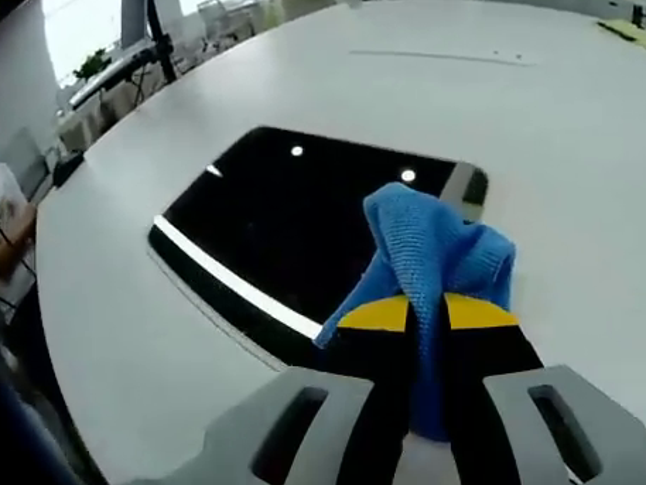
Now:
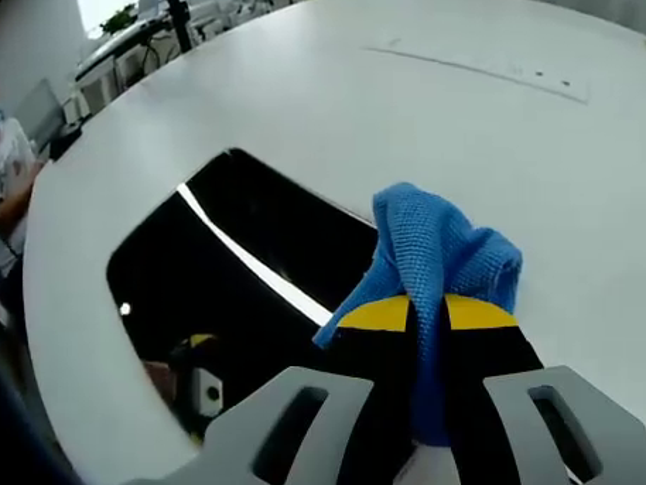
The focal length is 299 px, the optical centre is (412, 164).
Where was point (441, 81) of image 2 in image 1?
[417, 70]
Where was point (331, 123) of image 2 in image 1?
[333, 108]
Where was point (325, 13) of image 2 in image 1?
[297, 34]
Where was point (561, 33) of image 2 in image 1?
[514, 24]
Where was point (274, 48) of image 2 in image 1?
[263, 65]
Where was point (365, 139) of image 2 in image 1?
[364, 113]
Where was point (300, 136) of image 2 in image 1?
[309, 120]
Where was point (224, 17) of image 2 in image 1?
[190, 56]
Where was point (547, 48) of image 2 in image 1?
[502, 37]
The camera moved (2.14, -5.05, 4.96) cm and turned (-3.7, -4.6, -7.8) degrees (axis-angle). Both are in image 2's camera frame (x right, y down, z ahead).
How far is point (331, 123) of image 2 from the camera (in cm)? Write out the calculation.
Same point in image 1: (333, 108)
Lens distortion: small
With the camera's turn undone = (333, 108) rotated by (3.7, 4.6, 7.8) degrees = (367, 80)
Parallax in y = 80 - 123 = -43 px
Pixels from centre = 80 - 164 = -84 px
Depth = (focal length × move down - pixels from centre × move ahead) / parallax = (299 × (-5.05) - (-84) × 4.96) / (-43) = (-1509.95 - (-416.64)) / (-43) = -1093.31 / (-43) = 25.4 cm
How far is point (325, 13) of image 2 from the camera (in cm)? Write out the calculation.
Same point in image 1: (297, 34)
Lens distortion: too large to triangulate
Estimated depth ≈ 57.8 cm
